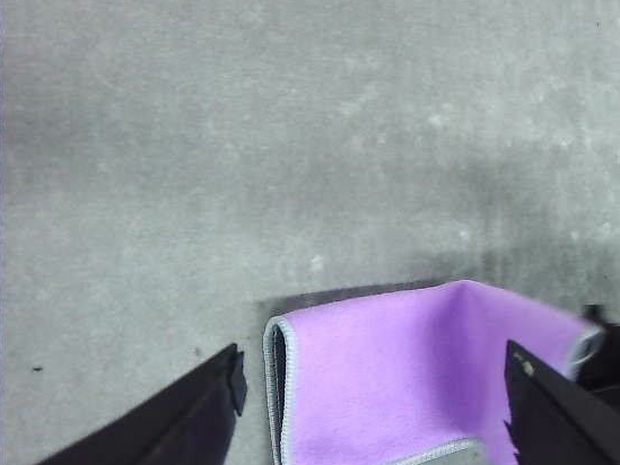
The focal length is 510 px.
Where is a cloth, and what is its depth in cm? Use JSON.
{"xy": [385, 383], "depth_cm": 32.0}
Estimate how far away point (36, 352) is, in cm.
24.6
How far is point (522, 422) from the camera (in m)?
0.112
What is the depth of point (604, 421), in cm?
9.0
